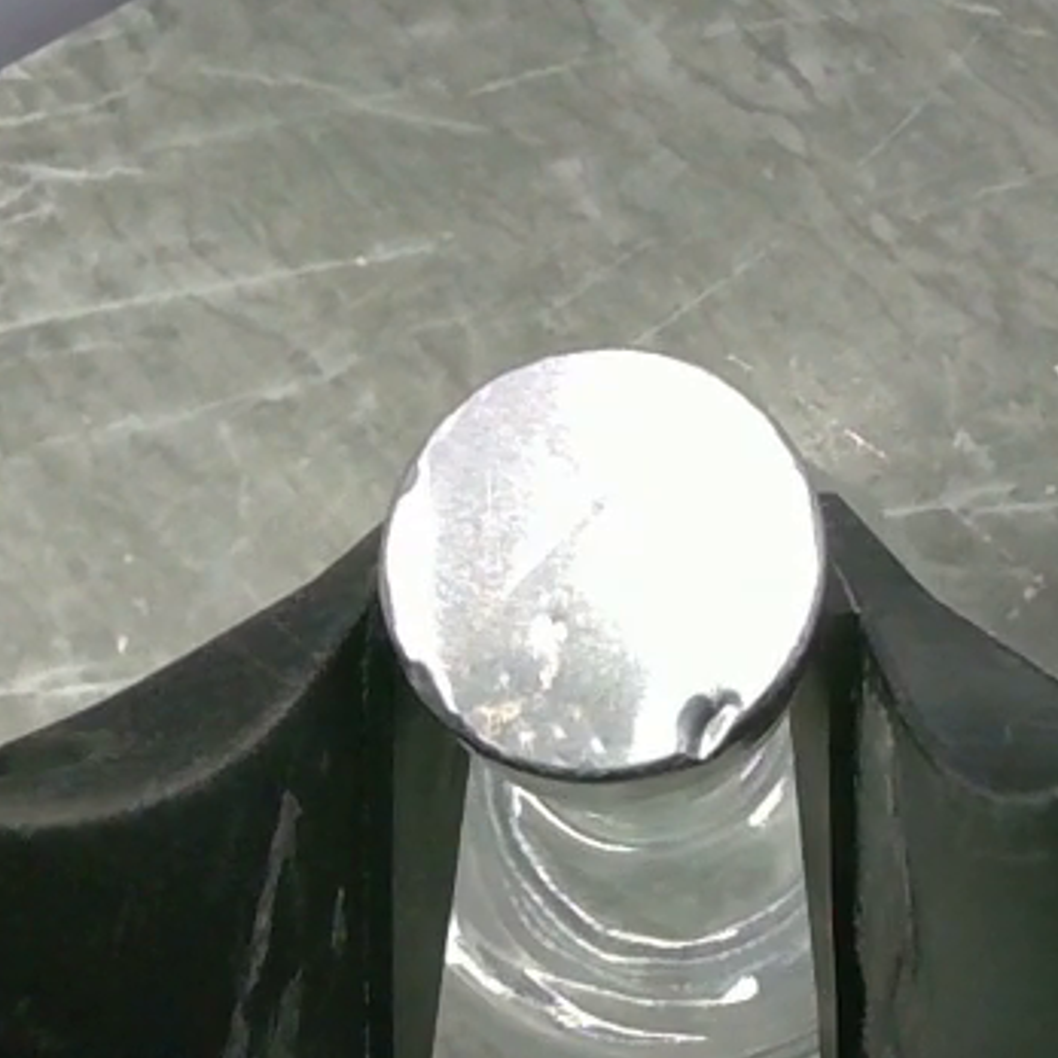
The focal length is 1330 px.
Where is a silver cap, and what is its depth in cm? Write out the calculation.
Position in the image: (599, 550)
Opposite edges: (382, 565), (821, 565)
Apparent span = 821 - 382 = 439 px
True span ≈ 3.3 cm
Depth = focal length · true span / apparent span = 1330 · 3.3 / 439 = 10.0 cm
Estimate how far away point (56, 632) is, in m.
0.335
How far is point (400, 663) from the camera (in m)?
0.098
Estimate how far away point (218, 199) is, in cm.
38.3
